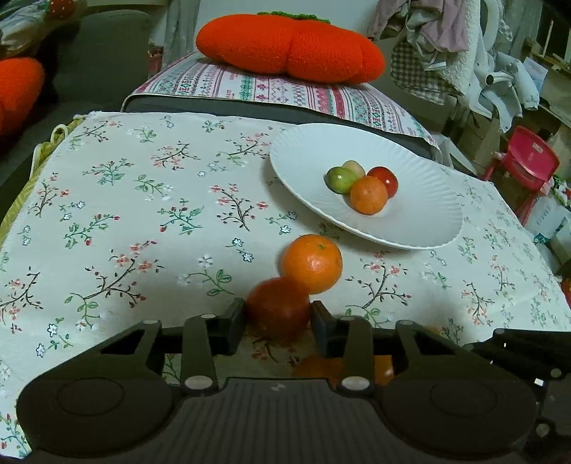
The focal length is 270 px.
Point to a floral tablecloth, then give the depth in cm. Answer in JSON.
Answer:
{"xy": [142, 214], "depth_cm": 20.7}

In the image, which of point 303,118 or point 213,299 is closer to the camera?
point 213,299

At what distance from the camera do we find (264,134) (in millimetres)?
328

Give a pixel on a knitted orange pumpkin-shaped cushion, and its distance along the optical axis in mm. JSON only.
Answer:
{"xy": [289, 46], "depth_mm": 319}

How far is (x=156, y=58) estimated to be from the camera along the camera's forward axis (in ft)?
3.984

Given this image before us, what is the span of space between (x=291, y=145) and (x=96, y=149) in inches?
8.84

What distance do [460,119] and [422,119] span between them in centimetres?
36.6

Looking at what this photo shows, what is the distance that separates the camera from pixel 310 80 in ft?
1.248

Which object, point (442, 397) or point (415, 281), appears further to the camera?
point (415, 281)

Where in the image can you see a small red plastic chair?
(525, 160)

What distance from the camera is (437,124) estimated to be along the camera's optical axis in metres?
1.622

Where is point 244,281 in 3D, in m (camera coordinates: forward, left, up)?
(0.182, 0.023, -0.026)

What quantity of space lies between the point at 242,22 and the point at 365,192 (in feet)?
1.170

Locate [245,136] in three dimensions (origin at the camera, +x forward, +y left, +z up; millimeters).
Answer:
(317, 40, 136)

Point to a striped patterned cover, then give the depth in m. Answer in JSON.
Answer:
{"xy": [285, 90], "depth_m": 0.365}

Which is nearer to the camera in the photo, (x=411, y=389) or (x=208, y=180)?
(x=411, y=389)

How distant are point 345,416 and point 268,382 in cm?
2.2

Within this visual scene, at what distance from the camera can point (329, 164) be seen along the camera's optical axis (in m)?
0.292

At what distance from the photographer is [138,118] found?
282mm

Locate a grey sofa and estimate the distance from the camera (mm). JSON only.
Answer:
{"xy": [99, 50], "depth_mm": 272}

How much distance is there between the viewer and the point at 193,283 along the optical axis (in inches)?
6.82

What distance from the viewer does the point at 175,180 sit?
0.243m

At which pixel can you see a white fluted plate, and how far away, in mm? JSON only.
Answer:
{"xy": [411, 214], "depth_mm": 255}
